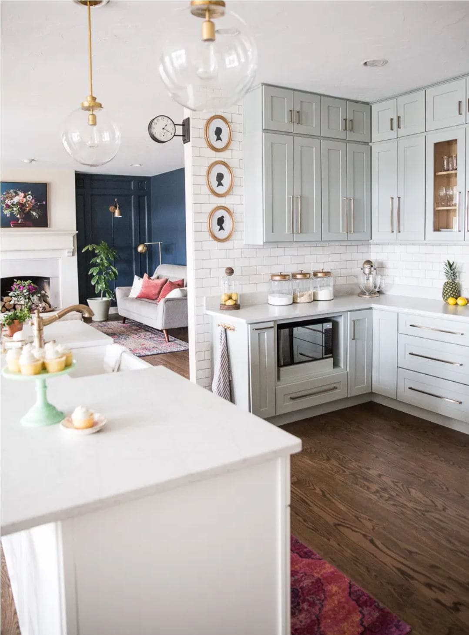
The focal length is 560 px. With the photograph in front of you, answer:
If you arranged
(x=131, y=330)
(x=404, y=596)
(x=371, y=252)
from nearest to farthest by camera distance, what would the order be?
(x=404, y=596) → (x=371, y=252) → (x=131, y=330)

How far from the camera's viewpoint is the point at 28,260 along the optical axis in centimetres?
970

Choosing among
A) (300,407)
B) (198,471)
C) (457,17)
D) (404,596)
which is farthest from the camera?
(300,407)

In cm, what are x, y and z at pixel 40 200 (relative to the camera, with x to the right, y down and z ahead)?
(-333, -201, 958)

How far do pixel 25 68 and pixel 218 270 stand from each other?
79.4 inches

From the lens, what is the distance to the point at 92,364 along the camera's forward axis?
350 centimetres

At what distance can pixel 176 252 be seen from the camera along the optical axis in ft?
32.9

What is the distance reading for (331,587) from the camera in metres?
2.42

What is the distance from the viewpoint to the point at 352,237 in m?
5.07

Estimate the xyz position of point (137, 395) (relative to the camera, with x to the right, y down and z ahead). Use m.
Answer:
(-0.39, 0.31, 2.24)

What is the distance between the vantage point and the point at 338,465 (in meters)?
3.68

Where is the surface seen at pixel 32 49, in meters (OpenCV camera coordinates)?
(-1.26, -1.66, 3.47)

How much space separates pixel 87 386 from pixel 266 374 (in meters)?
2.03

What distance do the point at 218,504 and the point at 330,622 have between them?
0.98 meters

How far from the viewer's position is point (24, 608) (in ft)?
6.78

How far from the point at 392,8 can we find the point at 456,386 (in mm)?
2568

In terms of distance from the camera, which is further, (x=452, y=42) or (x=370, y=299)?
(x=370, y=299)

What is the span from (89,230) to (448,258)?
7.24m

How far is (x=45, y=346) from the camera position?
1.92 m

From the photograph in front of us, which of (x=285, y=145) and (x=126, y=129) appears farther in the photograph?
(x=126, y=129)

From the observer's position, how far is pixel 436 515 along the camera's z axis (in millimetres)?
3004

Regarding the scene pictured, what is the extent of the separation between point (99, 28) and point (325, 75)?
1806 mm

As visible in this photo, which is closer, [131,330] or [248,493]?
[248,493]
